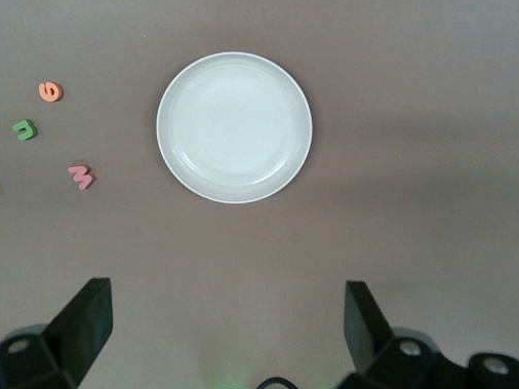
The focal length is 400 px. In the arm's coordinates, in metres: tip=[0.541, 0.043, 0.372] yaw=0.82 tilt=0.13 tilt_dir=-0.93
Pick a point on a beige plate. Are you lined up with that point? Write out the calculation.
Beige plate: pixel (233, 128)
Spot straight below the gripper: (253, 123)
Gap right in the image ≈ -0.026 m
Gap up in the image ≈ -0.008 m
Image right, in the arm's axes = (cos(yaw), sin(yaw)) = (cos(0.82), sin(0.82)) = (0.682, 0.731)
Image up, in the arm's axes = (-sin(yaw), cos(yaw)) = (-0.731, 0.682)
Move = gap right · image right + gap up · image up = -0.026 · (0.682, 0.731) + (-0.008) · (-0.731, 0.682) = (-0.012, -0.024) m
New position = tip + move = (0.541, 0.043) + (-0.012, -0.024) = (0.529, 0.019) m
Distance to move = √((-0.012)² + (-0.024)²) = 0.027 m
Lined up (within 0.02 m)? 0.027 ≥ 0.02, so no
